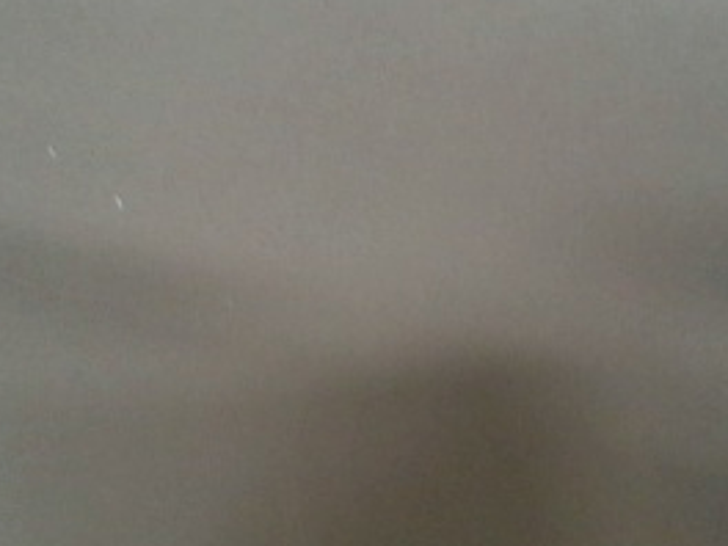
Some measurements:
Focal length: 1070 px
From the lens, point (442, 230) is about 13.7 inches away.
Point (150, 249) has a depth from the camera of 13.7 inches.
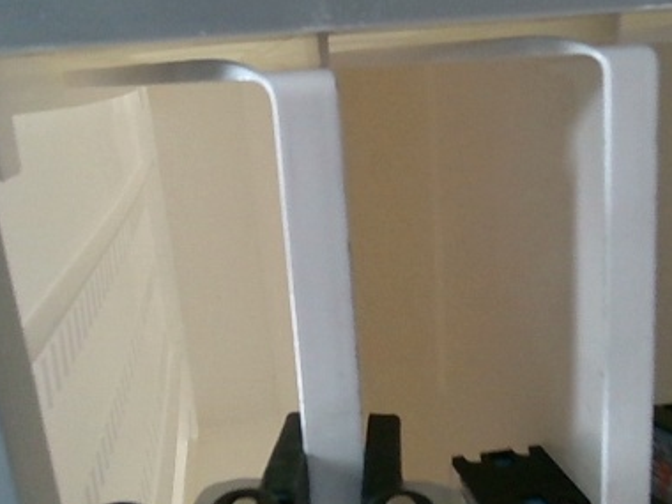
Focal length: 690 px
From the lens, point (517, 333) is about 8.5 inches away.
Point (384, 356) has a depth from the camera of 10.6 inches.
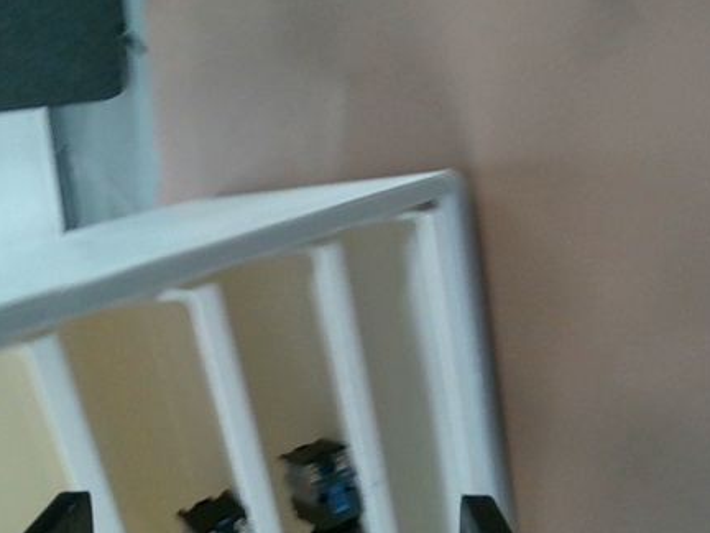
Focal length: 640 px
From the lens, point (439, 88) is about 13.9 inches away.
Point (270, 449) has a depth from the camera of 13.7 inches.
